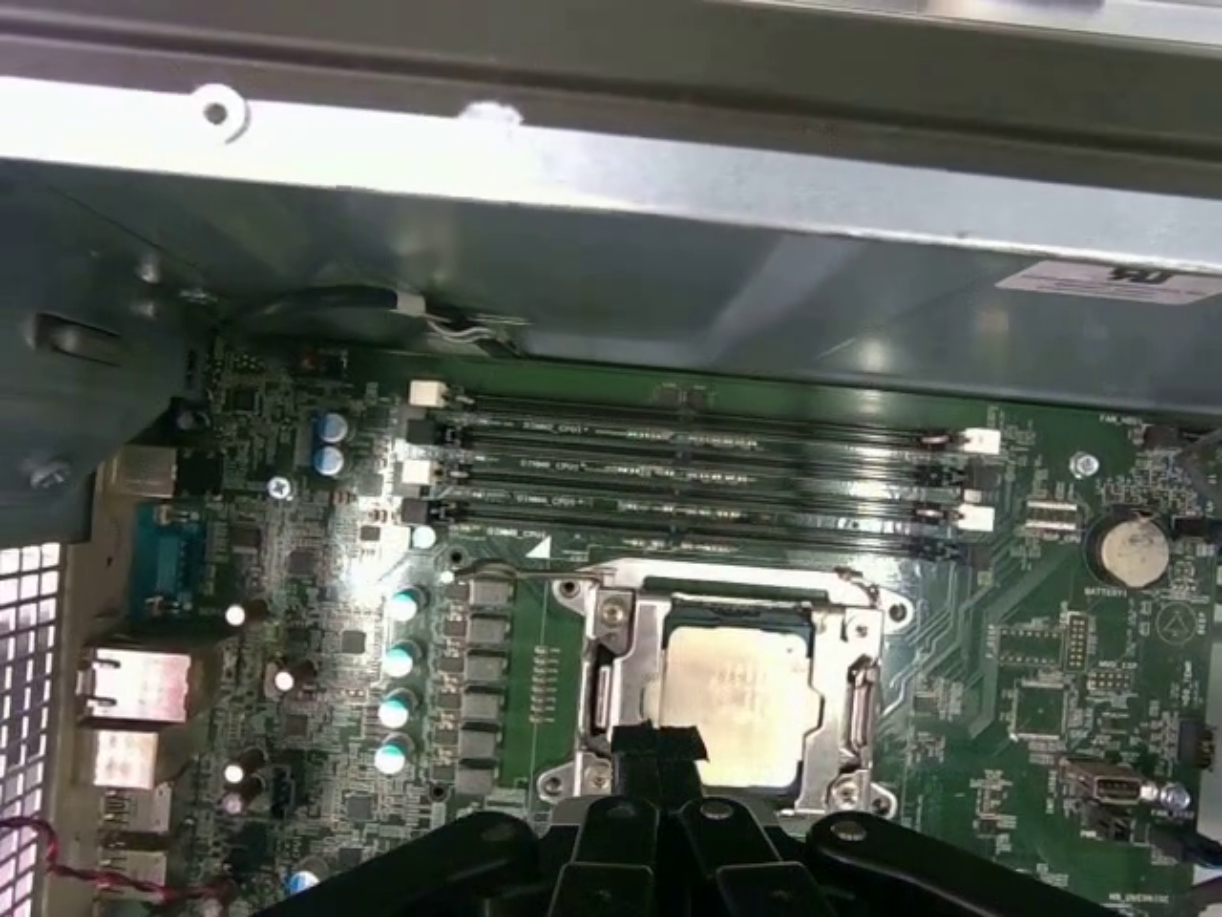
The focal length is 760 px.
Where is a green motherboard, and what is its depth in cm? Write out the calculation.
Location: (401, 526)
Opposite edges: (132, 626), (1208, 650)
Apparent span = √((1208 − 132)² + (650 − 626)²) = 1076 px
Physical span ≈ 30.6 cm
Depth = focal length × physical span / apparent span = 760 × 30.6 / 1076 = 21.6 cm
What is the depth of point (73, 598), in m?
0.18
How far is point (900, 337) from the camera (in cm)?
15.4
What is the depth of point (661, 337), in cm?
17.6
